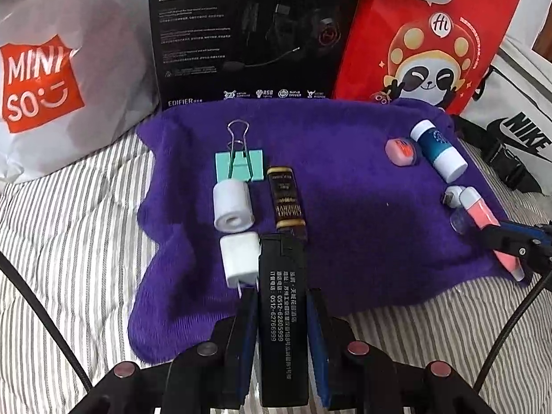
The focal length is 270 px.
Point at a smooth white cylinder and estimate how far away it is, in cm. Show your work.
Location: (232, 197)
Opposite edges: (214, 206), (251, 205)
Size in pixels = sqrt((251 - 214)^2 + (206 - 205)^2) = 37 px
Actual size: about 2.7 cm
Depth = focal length * actual size / size in pixels = 270 * 2.7 / 37 = 19.7 cm
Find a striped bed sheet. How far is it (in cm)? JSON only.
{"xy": [66, 228], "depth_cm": 19.8}
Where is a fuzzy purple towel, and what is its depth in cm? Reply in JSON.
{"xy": [383, 244], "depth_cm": 22.4}
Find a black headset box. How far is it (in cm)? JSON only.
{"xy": [254, 1], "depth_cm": 19.1}
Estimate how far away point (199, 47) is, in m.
0.22
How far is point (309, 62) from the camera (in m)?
0.27
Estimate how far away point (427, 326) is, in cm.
19.2
